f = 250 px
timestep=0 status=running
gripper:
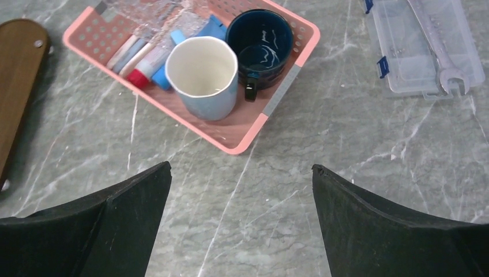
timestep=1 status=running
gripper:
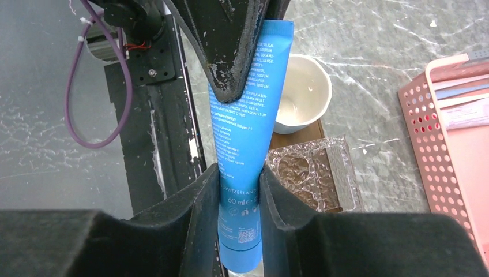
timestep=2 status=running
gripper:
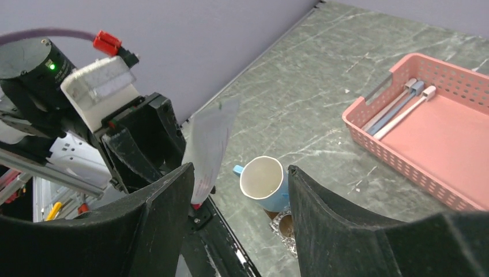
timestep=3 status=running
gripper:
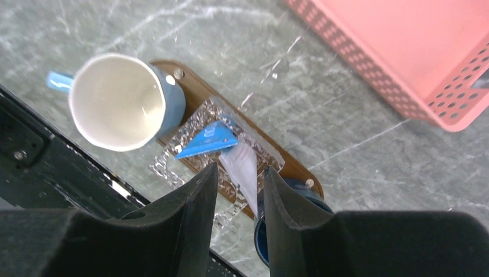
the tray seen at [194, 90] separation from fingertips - 20 cm.
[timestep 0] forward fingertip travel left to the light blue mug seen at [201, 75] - 19 cm.
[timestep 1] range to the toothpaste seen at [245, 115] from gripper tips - 4 cm.
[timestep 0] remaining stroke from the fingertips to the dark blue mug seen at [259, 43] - 28 cm.
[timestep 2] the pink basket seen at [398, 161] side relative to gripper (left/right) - Right.
